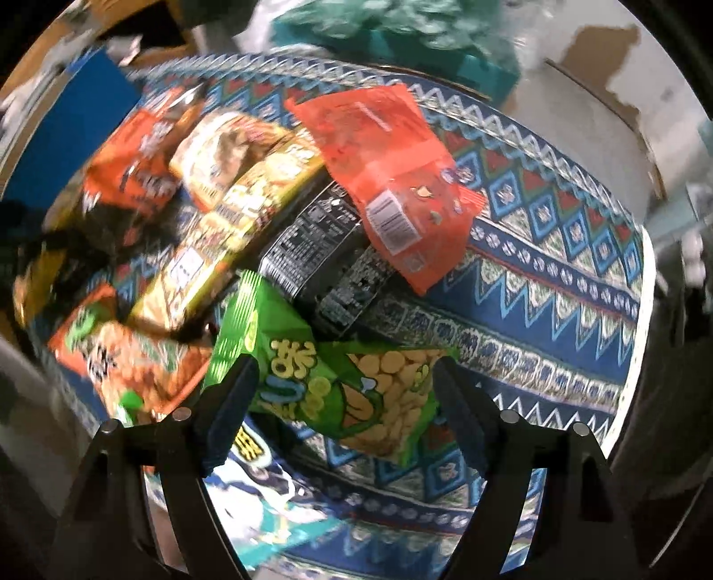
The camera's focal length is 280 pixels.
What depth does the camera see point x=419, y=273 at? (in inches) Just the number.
6.0

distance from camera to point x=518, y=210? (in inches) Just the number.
6.9

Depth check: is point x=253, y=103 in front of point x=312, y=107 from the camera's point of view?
Nope.

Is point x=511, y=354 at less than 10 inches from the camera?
Yep.

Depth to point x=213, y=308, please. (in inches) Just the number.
6.6

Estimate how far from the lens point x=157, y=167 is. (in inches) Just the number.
6.3

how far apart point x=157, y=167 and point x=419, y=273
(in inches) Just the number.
8.1

